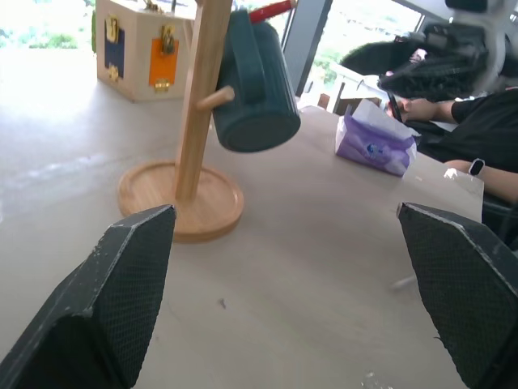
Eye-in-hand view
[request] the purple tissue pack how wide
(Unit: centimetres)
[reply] 8.6 centimeters.
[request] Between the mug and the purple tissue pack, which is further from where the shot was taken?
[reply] The purple tissue pack.
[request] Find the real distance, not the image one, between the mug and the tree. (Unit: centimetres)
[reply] 4.7 centimeters.
